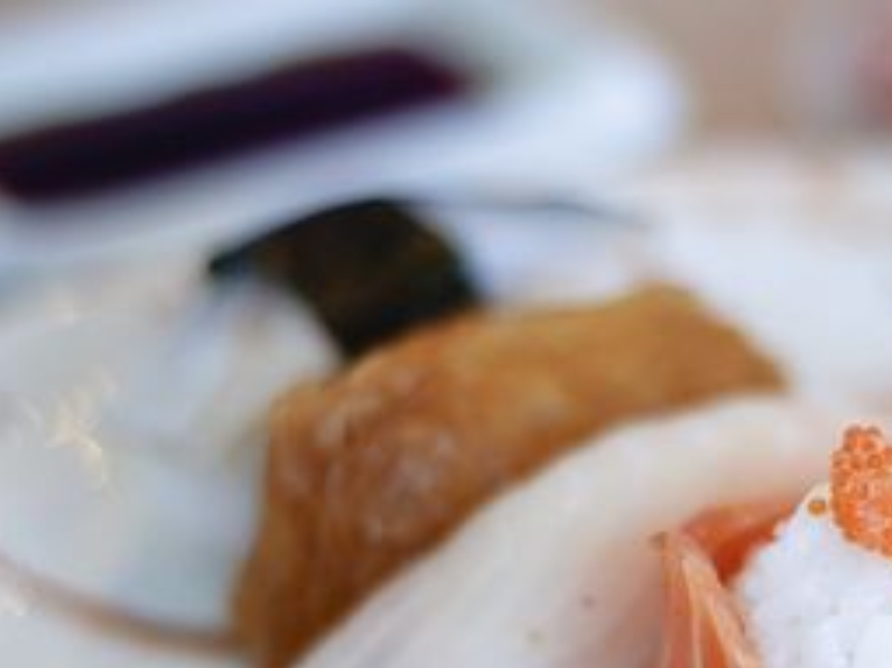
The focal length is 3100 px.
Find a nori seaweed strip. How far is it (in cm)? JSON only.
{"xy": [358, 271], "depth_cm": 34.6}
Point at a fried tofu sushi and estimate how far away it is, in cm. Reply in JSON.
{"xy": [456, 442], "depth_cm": 32.4}
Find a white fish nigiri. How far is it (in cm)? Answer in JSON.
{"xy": [526, 620], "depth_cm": 31.3}
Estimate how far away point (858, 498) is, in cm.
28.3
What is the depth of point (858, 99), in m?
0.472
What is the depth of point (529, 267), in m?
0.365
